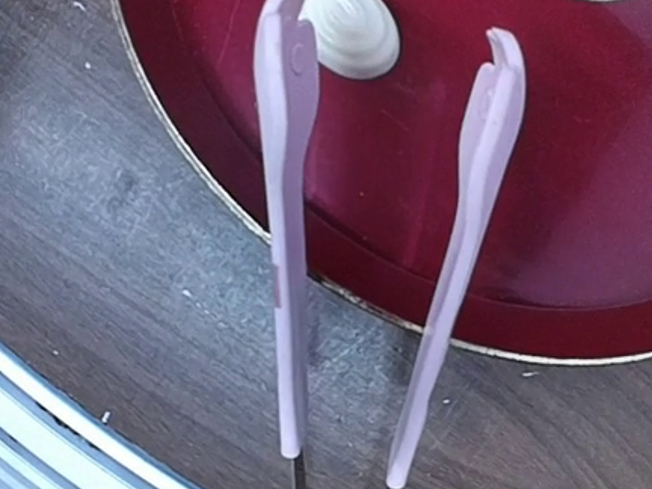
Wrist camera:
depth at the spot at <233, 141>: 6.1 inches
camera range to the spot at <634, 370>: 6.6 inches
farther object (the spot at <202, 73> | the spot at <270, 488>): The spot at <270, 488>
